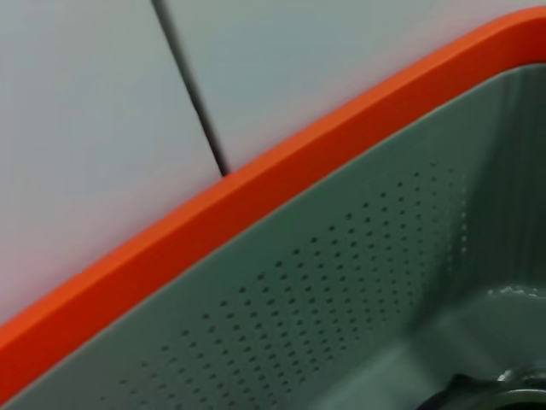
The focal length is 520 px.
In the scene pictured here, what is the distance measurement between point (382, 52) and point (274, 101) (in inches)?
2.02

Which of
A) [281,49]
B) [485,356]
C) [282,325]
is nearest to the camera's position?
[281,49]

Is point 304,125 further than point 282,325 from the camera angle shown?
No

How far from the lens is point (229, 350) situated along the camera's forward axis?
0.805 ft

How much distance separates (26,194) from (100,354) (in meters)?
0.07

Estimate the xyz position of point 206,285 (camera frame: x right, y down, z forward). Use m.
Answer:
(-0.025, 0.031, 0.212)

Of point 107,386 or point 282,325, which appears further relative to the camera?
point 282,325

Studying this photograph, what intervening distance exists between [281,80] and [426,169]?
94mm

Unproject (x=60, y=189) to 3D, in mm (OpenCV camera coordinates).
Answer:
(-70, -7, 176)

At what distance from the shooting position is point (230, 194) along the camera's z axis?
0.20m

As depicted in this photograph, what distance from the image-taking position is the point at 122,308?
7.62 inches

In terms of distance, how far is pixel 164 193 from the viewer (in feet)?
0.65

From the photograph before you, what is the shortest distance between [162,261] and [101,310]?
27mm

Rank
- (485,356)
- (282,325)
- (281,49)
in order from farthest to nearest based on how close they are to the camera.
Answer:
1. (485,356)
2. (282,325)
3. (281,49)

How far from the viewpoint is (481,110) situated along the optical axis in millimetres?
243

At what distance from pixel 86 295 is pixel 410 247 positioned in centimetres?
17.1

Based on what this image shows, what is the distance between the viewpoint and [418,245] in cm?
28.3

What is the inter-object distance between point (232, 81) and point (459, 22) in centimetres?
10.8

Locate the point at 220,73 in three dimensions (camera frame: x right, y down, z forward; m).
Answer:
(-0.016, -0.047, 0.180)

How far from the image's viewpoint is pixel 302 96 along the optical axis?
0.20 meters

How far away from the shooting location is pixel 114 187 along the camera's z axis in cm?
18.6

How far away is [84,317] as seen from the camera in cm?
18.6

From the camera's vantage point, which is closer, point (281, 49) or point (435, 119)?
point (281, 49)
